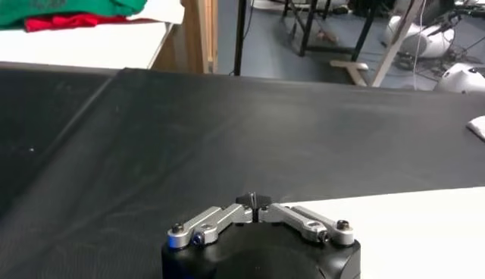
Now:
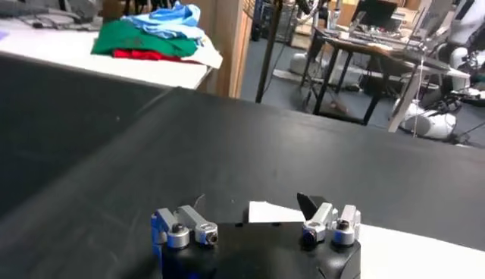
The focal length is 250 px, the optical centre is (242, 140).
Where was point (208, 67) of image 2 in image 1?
[167, 24]
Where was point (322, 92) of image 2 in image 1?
[309, 23]
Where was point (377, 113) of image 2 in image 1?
[369, 38]
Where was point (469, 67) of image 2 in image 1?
out of view
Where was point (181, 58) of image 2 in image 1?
[127, 18]
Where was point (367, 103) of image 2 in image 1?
[359, 30]
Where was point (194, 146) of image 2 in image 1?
[153, 179]
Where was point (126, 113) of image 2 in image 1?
[47, 134]
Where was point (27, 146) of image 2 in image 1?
out of view
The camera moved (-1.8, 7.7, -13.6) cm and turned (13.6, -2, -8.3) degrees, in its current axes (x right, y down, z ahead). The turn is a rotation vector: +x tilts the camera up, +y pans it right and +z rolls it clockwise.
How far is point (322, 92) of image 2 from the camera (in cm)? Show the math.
In image 1: (309, 23)
Lens distortion: small
Without the rotation = (309, 23) rotated by (-13.6, 2, 8.3) degrees = (324, 99)
Parallax in y = 99 - 92 = 7 px, too small to triangulate
Estimated depth: about 228.2 cm
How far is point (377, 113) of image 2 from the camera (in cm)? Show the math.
In image 1: (369, 38)
Lens distortion: small
Without the rotation = (369, 38) rotated by (-13.6, 2, 8.3) degrees = (381, 120)
Parallax in y = 120 - 113 = 7 px, too small to triangulate
Estimated depth: about 294.8 cm
